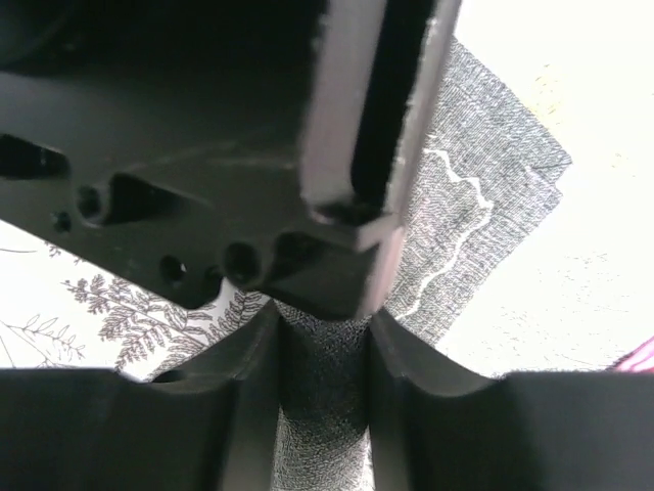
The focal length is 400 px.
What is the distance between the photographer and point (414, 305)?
16.7 centimetres

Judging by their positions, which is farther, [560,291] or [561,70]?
[560,291]

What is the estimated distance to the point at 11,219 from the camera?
59 mm

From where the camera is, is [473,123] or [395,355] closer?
[395,355]

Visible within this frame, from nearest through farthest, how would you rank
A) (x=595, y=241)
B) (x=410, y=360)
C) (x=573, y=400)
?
1. (x=573, y=400)
2. (x=410, y=360)
3. (x=595, y=241)

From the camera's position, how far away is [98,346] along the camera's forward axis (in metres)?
0.150

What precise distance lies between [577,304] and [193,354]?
0.170 metres

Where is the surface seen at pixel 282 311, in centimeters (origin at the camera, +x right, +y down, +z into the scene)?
(-1.4, 1.9, 12.3)

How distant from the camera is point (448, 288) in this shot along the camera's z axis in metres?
0.167

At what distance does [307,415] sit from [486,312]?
9.5cm

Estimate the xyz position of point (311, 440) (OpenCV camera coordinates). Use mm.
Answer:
(-5, 59, 125)

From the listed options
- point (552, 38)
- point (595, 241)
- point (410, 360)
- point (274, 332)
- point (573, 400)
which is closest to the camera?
point (573, 400)

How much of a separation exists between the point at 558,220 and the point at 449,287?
5.4 centimetres

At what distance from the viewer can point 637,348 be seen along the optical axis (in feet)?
0.641

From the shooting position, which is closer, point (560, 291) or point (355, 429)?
point (355, 429)

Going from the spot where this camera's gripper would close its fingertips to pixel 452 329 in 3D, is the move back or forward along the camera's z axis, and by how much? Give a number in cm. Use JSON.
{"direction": "forward", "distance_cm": 2.5}

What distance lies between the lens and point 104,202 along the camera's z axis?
4.3 centimetres

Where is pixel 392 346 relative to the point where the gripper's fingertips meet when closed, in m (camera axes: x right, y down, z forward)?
(0.017, 0.003, -0.056)

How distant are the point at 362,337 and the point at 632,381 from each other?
3.52 inches

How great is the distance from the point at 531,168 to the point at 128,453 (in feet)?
0.543

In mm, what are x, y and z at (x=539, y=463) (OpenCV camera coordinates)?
(16, 16, 30)

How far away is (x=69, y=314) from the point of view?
145mm

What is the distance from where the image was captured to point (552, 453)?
3.0 centimetres

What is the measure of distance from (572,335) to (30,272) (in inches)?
8.90

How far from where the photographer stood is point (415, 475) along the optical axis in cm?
6.0

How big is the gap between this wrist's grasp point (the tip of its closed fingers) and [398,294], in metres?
0.033

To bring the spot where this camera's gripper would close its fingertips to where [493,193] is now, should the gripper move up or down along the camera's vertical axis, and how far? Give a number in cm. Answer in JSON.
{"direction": "up", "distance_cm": 4.1}
